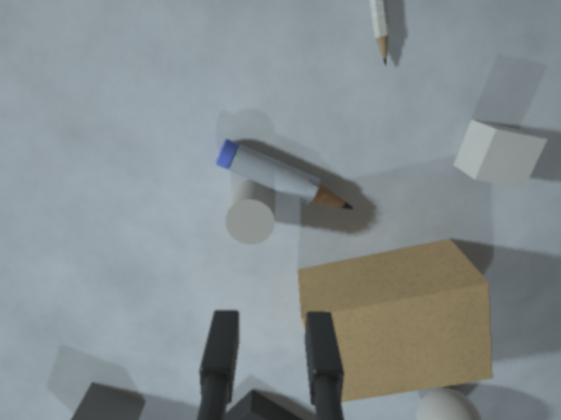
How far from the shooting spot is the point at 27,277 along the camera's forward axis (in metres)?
0.293

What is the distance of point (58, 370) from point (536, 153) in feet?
1.307

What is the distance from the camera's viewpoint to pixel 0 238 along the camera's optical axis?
27.9cm

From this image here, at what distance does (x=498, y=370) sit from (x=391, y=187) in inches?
7.75

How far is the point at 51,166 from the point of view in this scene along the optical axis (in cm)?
25.8

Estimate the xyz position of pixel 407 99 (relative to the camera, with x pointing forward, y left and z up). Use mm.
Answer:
(240, -79, 70)

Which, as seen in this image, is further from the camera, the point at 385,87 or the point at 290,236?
the point at 290,236

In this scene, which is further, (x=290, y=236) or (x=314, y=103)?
(x=290, y=236)

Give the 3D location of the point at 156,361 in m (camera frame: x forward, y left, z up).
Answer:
(0.326, 0.106, -0.131)

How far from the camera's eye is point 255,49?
229 mm

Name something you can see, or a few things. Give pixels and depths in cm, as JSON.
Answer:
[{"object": "cylinder", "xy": [250, 212], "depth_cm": 22.9}, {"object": "marker", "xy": [276, 176], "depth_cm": 24.1}, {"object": "cube", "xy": [498, 153], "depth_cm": 22.3}, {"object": "box", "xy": [404, 318], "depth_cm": 23.5}]

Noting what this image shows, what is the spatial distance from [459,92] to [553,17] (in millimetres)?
62

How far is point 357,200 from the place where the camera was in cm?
26.7

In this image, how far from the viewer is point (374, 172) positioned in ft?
0.850

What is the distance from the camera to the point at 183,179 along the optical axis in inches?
10.28

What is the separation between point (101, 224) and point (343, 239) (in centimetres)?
17.7

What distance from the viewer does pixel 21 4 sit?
0.219 meters
